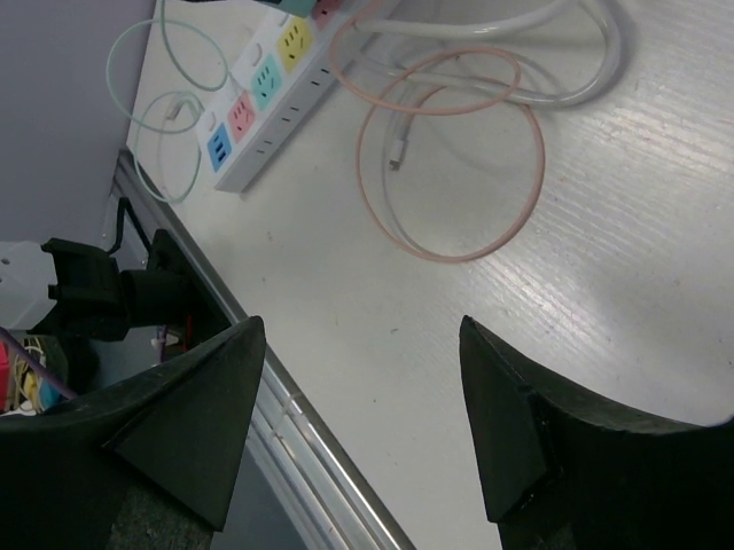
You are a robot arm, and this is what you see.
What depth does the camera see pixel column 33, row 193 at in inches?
25 inches
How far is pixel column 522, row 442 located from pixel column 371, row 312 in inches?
10 inches
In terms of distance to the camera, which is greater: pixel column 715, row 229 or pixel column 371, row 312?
pixel column 371, row 312
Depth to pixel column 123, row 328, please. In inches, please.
17 inches
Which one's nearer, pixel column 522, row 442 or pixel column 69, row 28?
pixel column 522, row 442
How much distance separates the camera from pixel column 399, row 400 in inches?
12 inches
